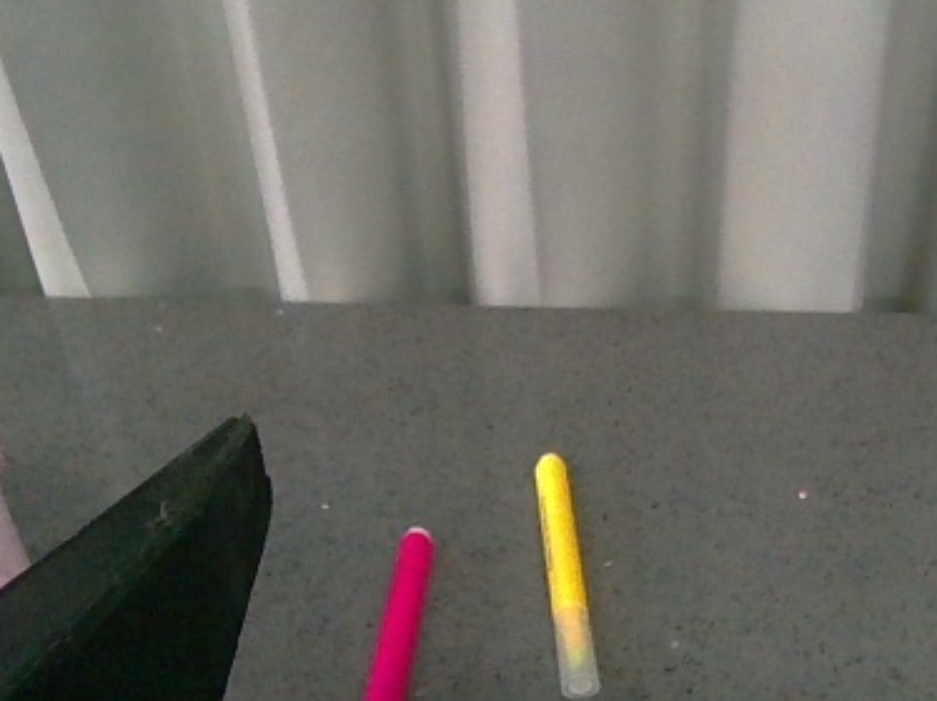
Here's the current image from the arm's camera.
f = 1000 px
Give the end-effector-frame move to the pink pen, all three parts. A rough figure will do. Write numbers in words.
Answer: left: eighty-three millimetres, down: two hundred eighty-eight millimetres, forward: two hundred twenty-four millimetres
Align with the yellow marker: left or right?
Answer: left
From the end effector's own viewpoint, up or down to point at the yellow marker?
Answer: down
